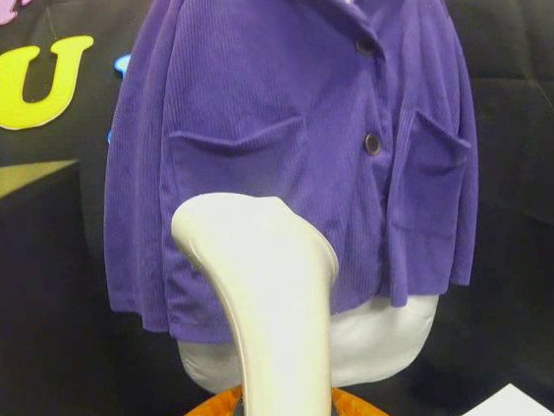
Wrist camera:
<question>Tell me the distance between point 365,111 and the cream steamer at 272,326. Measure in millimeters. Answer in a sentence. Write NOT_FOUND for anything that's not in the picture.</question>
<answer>As the crow flies, point 365,111 to the cream steamer at 272,326 is 257 mm.</answer>
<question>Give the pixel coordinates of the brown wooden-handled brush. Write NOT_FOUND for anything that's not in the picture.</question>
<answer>NOT_FOUND</answer>
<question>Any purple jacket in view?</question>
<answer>yes</answer>
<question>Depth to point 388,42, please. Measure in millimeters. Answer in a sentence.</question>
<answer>The camera depth at point 388,42 is 301 mm.</answer>
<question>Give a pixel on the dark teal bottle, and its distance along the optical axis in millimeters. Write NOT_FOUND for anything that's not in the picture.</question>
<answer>NOT_FOUND</answer>
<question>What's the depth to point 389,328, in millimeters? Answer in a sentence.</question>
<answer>Point 389,328 sits 348 mm from the camera.</answer>
